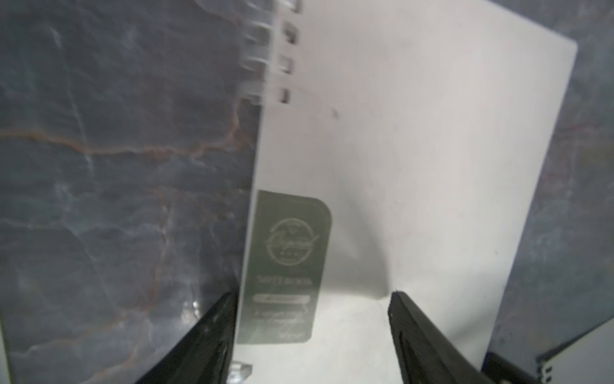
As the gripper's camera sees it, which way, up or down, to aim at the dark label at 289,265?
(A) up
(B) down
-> (A) up
